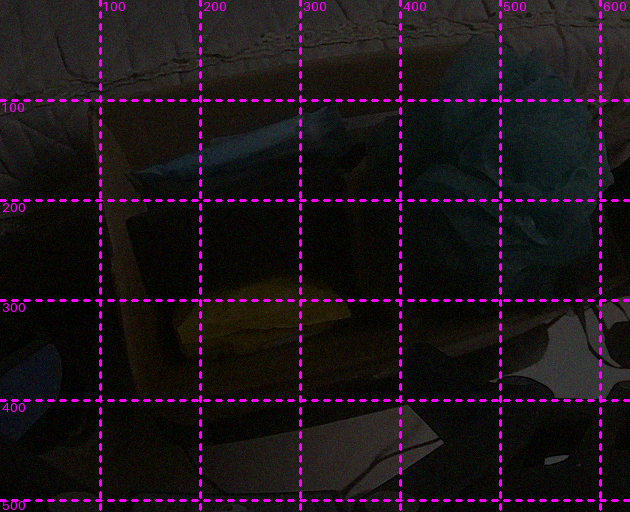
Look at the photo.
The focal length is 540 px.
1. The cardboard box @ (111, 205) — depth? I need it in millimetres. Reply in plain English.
From the viewpoint of this photo, the cardboard box @ (111, 205) is 239 mm away.
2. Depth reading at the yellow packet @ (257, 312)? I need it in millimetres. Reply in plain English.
The yellow packet @ (257, 312) lies at roughly 257 mm from the camera.
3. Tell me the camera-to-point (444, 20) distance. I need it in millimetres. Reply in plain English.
The camera is separated from point (444, 20) by 357 mm.
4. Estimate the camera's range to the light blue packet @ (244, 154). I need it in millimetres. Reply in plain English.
The light blue packet @ (244, 154) sits 274 mm from the camera.
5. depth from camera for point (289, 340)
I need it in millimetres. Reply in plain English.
The range from the camera to point (289, 340) is 263 mm.
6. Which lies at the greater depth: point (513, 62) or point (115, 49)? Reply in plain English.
Checking point (513, 62) against point (115, 49), the farther from the camera turns out to be point (115, 49).
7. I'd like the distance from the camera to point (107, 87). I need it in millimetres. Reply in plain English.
Point (107, 87) sits 291 mm from the camera.
